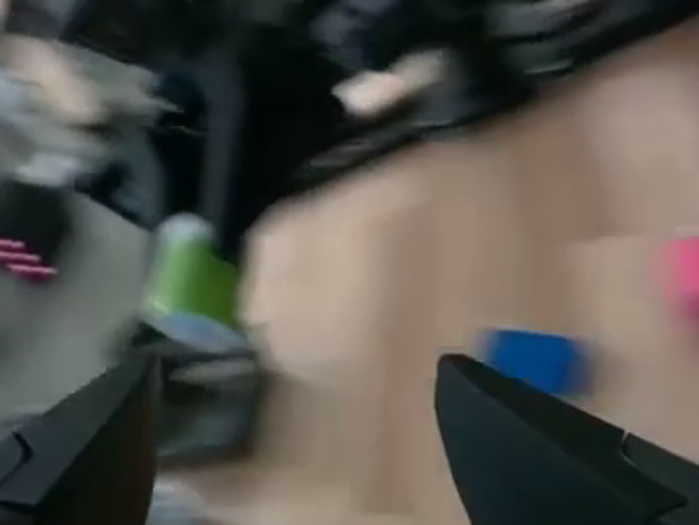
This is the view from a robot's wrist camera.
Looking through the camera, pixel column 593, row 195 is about 0.490 m away.
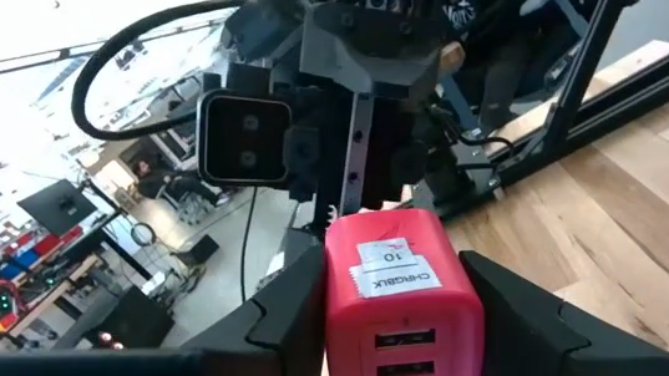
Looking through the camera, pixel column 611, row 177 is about 0.413 m away.
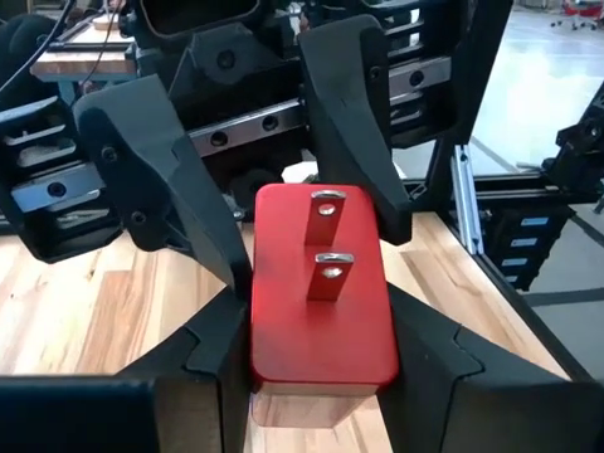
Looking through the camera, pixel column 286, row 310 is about 0.086 m away.
